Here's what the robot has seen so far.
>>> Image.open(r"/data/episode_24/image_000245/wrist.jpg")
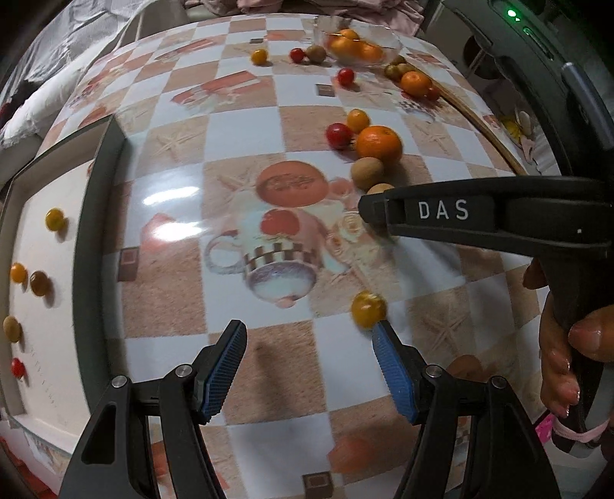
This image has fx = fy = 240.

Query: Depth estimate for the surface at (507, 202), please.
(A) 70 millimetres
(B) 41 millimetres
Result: B
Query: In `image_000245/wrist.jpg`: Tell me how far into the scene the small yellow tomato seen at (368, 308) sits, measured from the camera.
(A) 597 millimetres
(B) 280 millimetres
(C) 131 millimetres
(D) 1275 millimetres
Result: C
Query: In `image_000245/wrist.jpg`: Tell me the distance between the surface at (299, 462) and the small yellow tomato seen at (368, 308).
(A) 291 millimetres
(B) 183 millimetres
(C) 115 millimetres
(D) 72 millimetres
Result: C
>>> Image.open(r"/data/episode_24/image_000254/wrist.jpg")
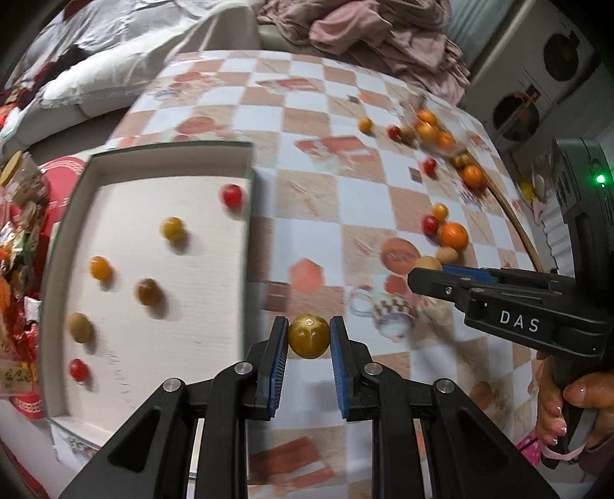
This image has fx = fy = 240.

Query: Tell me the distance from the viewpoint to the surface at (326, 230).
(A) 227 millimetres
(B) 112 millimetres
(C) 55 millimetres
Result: A
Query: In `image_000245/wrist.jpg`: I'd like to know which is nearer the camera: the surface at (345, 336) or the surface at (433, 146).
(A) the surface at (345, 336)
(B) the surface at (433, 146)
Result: A
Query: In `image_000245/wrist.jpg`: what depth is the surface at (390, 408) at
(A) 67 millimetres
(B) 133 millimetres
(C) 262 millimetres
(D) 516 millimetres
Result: B
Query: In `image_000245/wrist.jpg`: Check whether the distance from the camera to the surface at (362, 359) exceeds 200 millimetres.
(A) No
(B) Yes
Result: A
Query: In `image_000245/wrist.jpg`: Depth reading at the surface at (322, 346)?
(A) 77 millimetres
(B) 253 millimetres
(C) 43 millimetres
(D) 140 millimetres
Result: D
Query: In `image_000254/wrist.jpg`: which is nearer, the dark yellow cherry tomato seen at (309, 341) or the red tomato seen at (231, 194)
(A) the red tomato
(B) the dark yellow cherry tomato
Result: B
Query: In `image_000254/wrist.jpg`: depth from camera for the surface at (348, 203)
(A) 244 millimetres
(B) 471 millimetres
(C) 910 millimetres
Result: A
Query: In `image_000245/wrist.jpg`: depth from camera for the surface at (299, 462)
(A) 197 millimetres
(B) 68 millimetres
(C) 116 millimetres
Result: C
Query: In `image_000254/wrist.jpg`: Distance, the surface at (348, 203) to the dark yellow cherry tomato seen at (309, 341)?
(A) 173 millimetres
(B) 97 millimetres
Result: A
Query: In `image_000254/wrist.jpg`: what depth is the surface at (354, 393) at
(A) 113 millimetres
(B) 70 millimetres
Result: B
